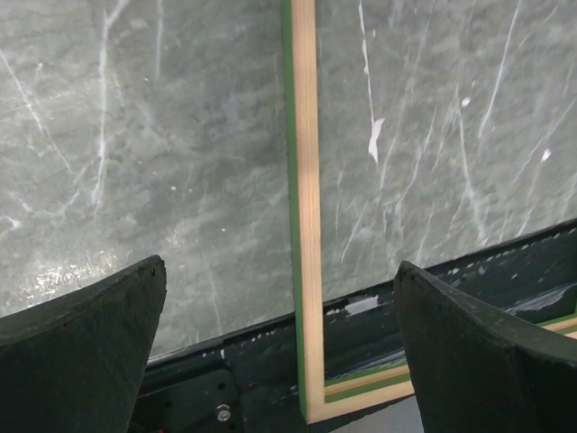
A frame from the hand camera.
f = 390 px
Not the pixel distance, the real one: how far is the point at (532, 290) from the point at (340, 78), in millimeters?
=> ~294 mm
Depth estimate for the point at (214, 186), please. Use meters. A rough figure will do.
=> ~0.27 m
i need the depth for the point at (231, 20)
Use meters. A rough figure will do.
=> ~0.24 m
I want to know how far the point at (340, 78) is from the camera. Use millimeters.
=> ~272 mm
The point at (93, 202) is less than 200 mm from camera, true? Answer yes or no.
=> no
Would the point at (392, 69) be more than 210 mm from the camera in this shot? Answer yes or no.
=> yes
